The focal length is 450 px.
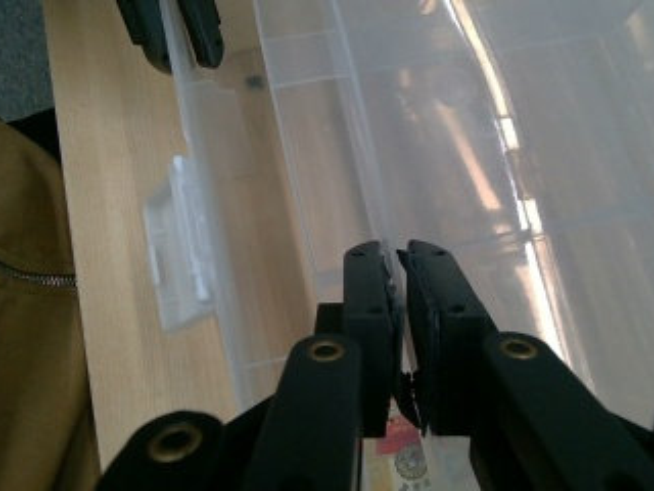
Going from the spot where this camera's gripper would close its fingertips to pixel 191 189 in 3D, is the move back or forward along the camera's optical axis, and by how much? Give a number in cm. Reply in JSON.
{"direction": "forward", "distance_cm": 7.2}

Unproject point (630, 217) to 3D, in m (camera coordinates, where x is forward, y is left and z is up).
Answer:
(0.193, -0.139, 0.013)

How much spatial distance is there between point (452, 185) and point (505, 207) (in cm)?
2.6

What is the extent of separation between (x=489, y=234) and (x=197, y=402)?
185 millimetres

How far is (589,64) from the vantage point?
20.8cm

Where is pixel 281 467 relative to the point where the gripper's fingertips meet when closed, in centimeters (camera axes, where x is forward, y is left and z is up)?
(-6.3, 2.1, -1.8)

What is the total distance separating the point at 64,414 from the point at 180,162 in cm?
18.4

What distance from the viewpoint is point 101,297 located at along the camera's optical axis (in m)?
0.27

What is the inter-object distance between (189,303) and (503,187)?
0.497 ft

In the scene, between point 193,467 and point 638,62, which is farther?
point 638,62

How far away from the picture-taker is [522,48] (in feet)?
0.69

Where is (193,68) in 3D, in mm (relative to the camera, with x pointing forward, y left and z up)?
(219, 64, 86)

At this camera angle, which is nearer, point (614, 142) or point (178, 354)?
point (614, 142)

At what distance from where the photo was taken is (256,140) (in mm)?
301

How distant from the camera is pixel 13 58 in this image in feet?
3.33

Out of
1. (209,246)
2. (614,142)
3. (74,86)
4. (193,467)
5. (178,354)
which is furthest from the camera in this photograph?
(74,86)

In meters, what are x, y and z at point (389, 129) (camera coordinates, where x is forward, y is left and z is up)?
(0.204, -0.029, 0.053)

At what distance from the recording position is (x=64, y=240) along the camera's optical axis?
316mm

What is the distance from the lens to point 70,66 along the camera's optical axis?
12.16 inches

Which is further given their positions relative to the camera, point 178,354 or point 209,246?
point 178,354

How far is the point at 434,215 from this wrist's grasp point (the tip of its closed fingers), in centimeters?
9.5

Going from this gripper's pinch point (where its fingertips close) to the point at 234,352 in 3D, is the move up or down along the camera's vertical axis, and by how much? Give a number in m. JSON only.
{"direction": "down", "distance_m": 0.034}

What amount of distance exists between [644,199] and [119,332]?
0.938 ft

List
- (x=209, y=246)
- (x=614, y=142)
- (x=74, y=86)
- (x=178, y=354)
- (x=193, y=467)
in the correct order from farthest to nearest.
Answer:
(x=74, y=86)
(x=178, y=354)
(x=614, y=142)
(x=209, y=246)
(x=193, y=467)

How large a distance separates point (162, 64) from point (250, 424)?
197 mm

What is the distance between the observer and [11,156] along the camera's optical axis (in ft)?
1.00

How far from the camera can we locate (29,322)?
0.936 feet
